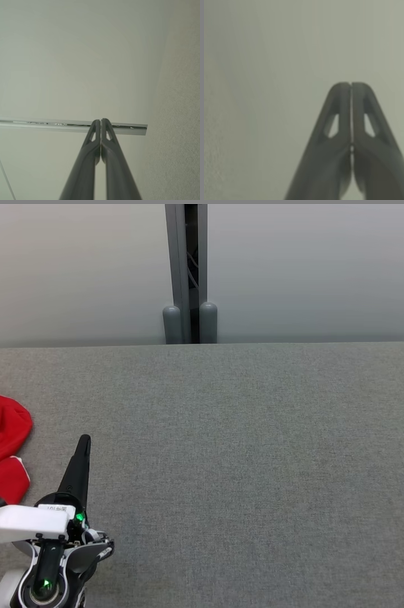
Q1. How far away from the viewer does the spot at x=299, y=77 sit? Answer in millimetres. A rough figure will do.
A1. Its depth is about 720 mm.

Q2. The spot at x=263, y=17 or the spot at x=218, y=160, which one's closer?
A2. Should be the spot at x=218, y=160.

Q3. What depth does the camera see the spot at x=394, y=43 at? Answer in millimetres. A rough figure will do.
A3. 651 mm, roughly.

